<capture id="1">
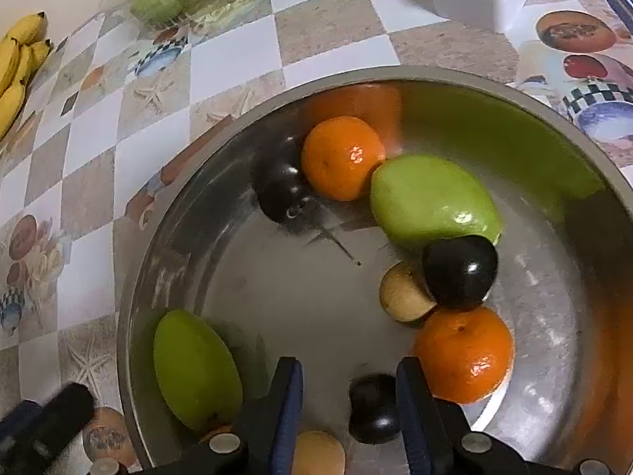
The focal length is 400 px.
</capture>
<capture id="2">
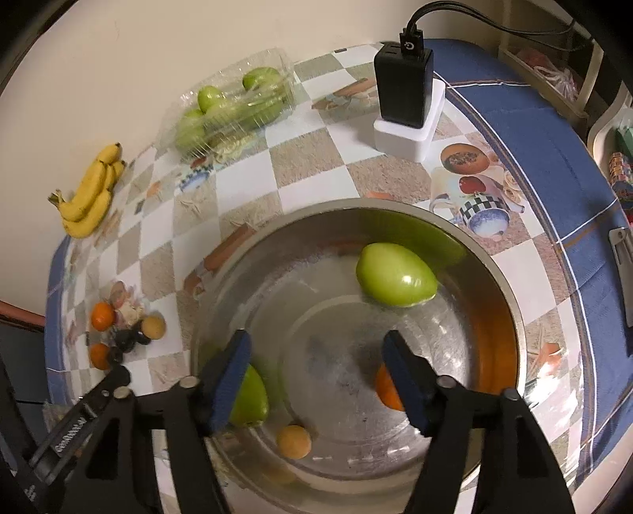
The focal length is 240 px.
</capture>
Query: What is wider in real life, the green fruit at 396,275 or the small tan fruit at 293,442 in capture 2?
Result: The green fruit.
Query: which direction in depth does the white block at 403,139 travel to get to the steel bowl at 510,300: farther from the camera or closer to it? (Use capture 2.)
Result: Closer.
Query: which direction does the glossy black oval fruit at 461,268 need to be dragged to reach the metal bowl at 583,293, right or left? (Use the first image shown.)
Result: Right.
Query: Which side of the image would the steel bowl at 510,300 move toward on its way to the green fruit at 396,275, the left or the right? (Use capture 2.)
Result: Left.
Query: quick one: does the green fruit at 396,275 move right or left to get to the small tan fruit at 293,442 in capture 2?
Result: Left.
